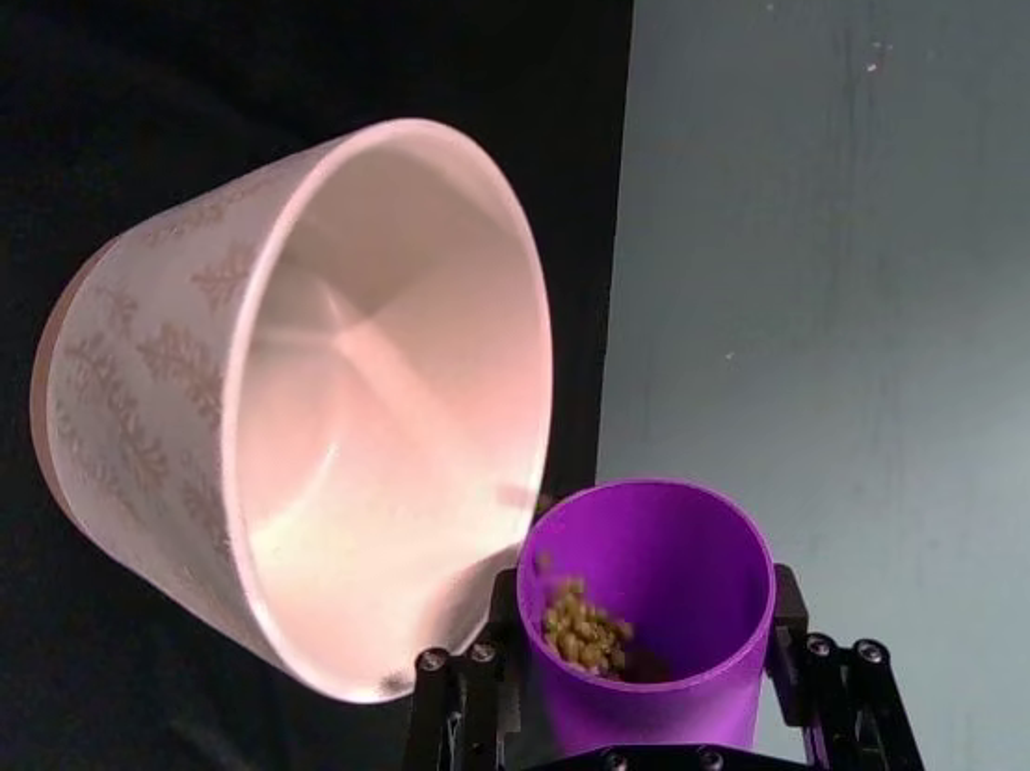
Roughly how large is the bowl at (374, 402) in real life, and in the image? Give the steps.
Physical size ≈ 12.0 cm
Opposite edges: (181, 604), (471, 141)
Size in the image = √((471 − 181)² + (604 − 141)²) = 546 px
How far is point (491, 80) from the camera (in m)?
0.354
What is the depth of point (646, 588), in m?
0.169
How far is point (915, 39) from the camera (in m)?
0.770
